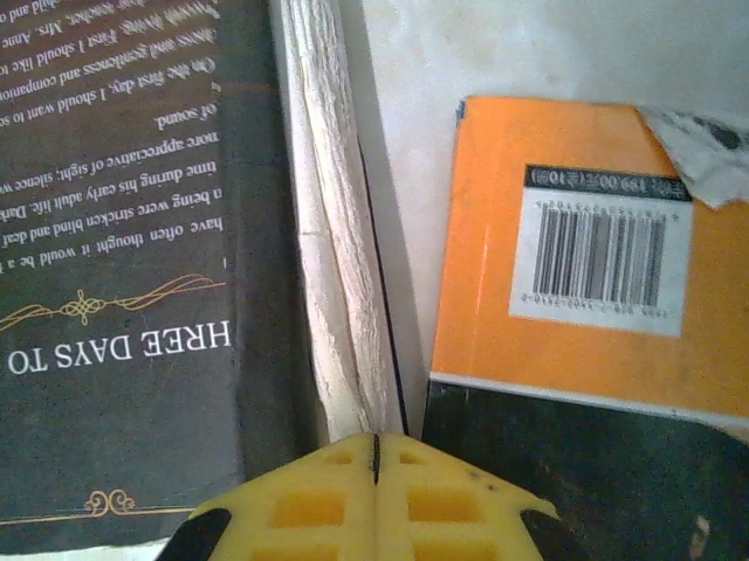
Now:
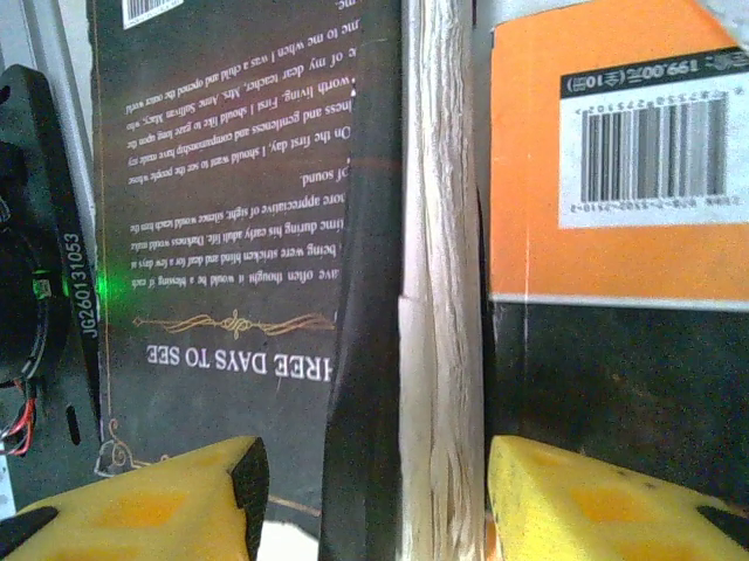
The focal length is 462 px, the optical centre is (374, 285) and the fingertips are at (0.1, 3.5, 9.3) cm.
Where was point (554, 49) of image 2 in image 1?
[522, 136]
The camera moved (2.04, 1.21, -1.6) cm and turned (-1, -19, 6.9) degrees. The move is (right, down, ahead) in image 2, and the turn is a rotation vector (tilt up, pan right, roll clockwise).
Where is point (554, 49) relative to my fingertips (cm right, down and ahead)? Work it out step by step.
Match in image 1: (522, 136)
Lens distortion: small
With the camera's turn undone = (522, 136) rotated by (1, 19, -6.9) degrees = (695, 69)
Disparity in x = 695 - 554 = 141 px
Pixels from centre = 695 - 374 = 321 px
Depth = (focal length * move right - pixels from centre * move ahead) / disparity = (462 * 2.04 - 321 * (-1.6)) / 141 = (942.48 - (-513.6)) / 141 = 1456.08 / 141 = 10.3 cm
Right of the camera = (x - centre x) * depth / focal length = (554 - 374) * 10.3 / 462 = 4.0 cm
Down from the camera = (y - centre y) * depth / focal length = (49 - 285) * 10.3 / 462 = -5.3 cm
Offset = (right, down, depth) - fingertips = (4.0, -5.3, 10.3) - (0.1, 3.5, 9.3) = (3.9, -8.8, 1.0) cm
Would the fingertips close on that exact spot? no
